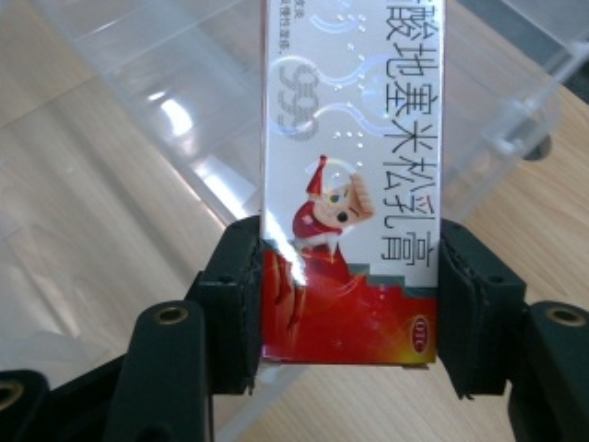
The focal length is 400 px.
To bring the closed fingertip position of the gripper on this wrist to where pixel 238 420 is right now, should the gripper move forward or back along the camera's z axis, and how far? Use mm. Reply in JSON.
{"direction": "forward", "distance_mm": 159}

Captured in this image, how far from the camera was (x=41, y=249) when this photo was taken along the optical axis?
1.014 ft

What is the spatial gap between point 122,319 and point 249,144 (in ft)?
0.566

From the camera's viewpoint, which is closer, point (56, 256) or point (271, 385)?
point (271, 385)

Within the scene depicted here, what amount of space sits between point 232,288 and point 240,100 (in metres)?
0.324

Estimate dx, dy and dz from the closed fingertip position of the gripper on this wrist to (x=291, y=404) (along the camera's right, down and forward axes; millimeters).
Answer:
(-14, 120, 164)

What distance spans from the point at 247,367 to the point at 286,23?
2.93 inches

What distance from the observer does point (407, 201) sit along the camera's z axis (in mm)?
88

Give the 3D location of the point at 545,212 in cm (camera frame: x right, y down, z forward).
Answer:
(21.8, -0.7, 33.9)

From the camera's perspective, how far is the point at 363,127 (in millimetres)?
90

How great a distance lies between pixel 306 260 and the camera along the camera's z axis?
0.293 ft

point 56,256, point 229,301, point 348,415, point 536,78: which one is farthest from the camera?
point 536,78

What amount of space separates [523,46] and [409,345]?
443 mm

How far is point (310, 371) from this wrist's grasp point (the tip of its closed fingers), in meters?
0.200

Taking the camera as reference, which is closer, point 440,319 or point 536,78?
point 440,319

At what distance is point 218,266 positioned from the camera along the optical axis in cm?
7.8

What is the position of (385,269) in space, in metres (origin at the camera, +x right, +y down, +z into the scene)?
(0.020, 0.011, 0.088)

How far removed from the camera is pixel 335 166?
0.294 ft

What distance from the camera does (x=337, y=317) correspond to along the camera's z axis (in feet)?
0.290

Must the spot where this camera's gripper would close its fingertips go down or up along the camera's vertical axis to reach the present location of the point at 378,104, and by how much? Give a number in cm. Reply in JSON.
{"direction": "up", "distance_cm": 3.3}

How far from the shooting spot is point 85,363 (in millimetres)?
280

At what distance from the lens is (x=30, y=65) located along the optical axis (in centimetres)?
37.7

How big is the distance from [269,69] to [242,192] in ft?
0.804

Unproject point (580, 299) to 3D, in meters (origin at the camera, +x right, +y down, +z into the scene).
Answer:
(0.230, 0.063, 0.312)

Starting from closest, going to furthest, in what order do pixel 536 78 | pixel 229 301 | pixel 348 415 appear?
pixel 229 301
pixel 348 415
pixel 536 78

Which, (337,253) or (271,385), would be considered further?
(271,385)
